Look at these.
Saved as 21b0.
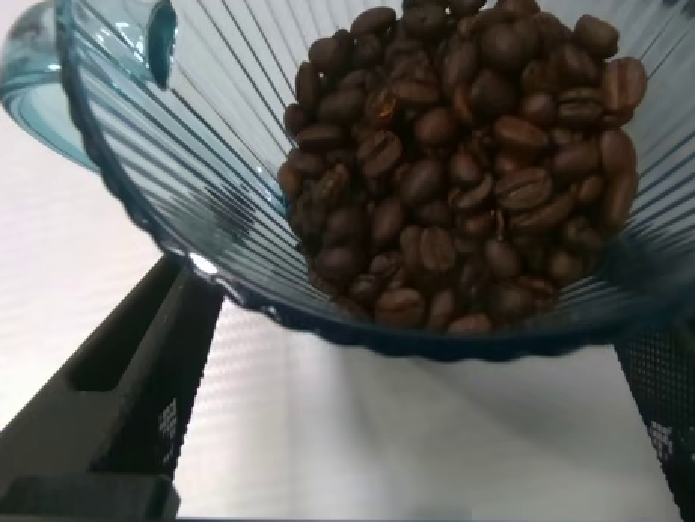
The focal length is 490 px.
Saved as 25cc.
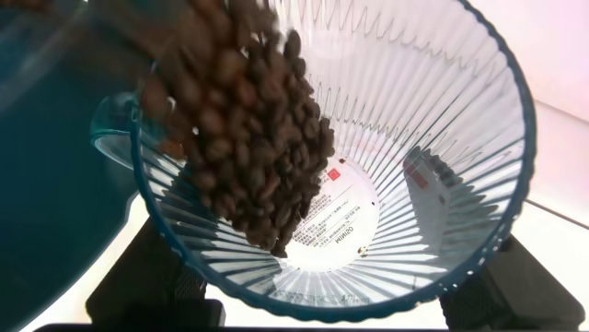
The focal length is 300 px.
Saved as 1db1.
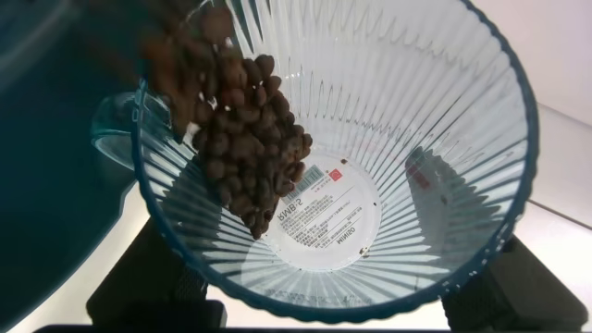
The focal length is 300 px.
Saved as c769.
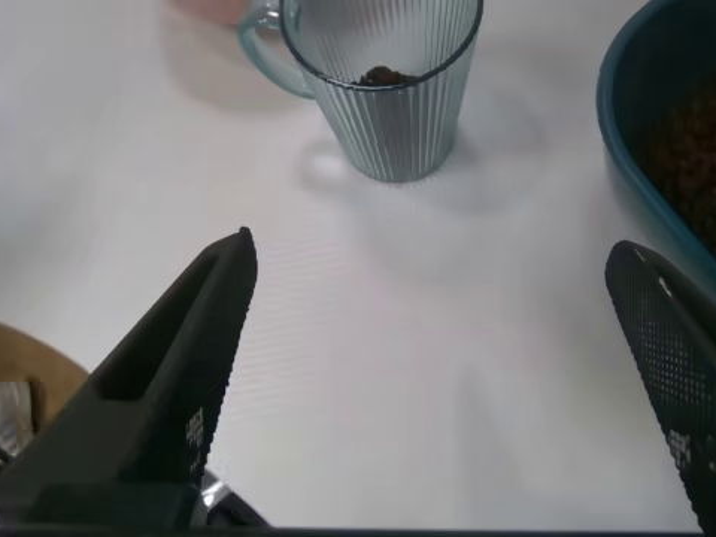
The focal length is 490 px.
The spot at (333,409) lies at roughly 27 cm from the camera.
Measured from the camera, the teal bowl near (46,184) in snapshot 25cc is 14 cm away.
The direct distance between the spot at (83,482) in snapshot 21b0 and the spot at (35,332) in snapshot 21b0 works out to 12 cm.
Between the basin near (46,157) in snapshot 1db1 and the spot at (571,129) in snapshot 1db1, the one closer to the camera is the basin near (46,157) in snapshot 1db1.
